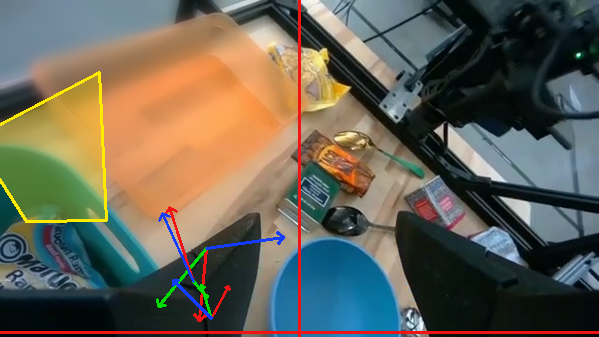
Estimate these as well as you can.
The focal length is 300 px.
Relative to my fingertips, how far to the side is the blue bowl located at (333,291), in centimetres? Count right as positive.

3

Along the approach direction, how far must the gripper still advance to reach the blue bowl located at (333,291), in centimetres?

20

